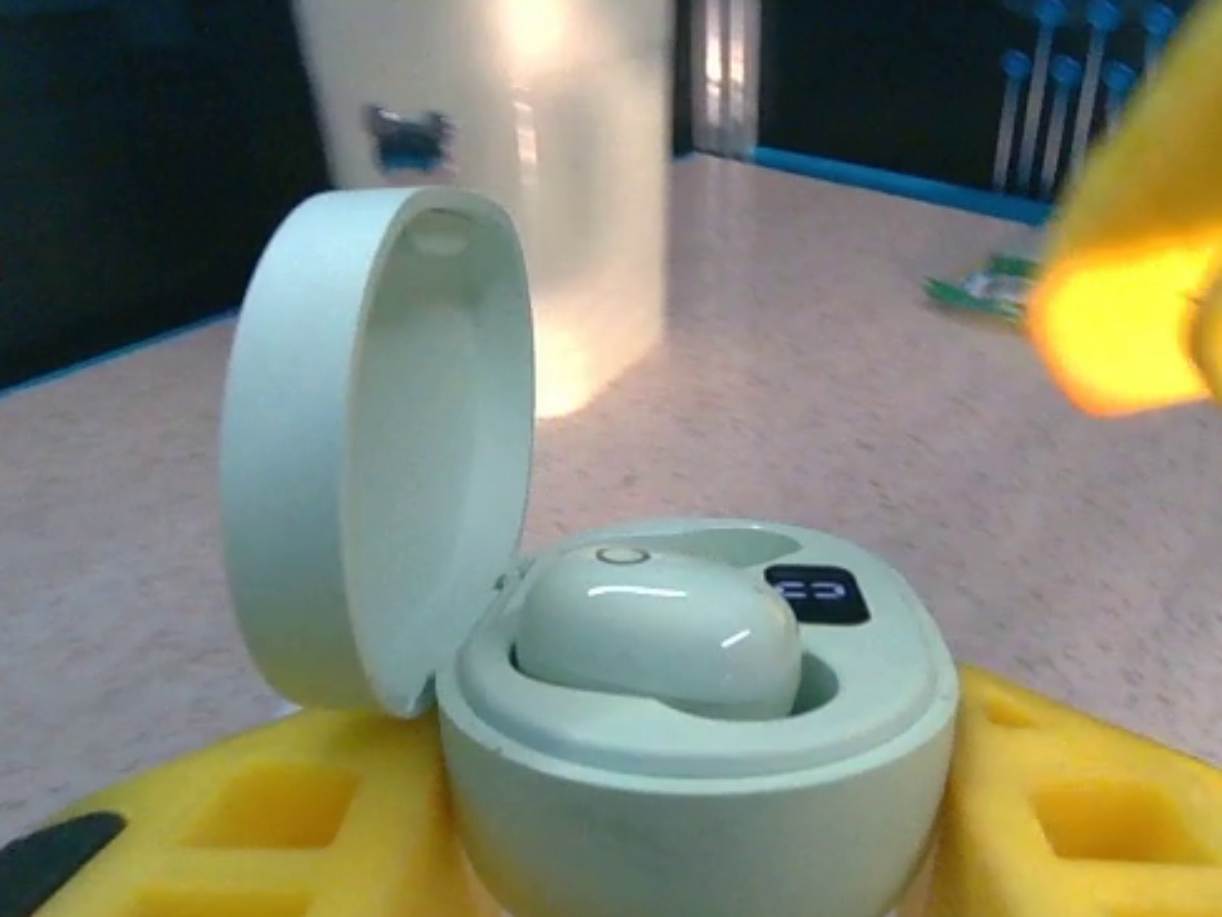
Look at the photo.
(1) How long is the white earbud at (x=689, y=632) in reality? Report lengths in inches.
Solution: Roughly 0.8 in at its longest.
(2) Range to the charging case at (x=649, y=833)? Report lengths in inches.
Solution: 2.2 in, roughly.
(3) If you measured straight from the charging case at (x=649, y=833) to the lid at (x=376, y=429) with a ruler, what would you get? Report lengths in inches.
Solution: Estimated: 1.5 in.
